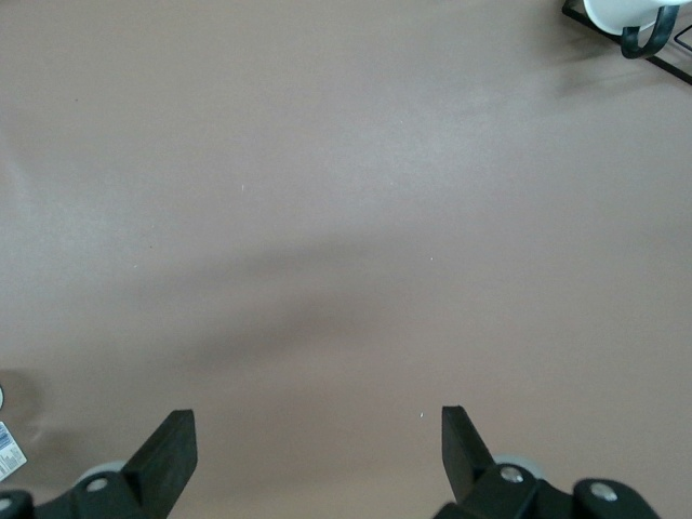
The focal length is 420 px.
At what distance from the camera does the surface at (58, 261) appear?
56.6 centimeters.

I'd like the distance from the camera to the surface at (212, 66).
51.9 centimeters.

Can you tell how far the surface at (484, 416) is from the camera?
58.2 centimeters.

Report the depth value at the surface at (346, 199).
54.0 centimeters.

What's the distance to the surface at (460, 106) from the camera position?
51.7 centimeters.

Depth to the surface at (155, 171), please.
54.3 centimeters.

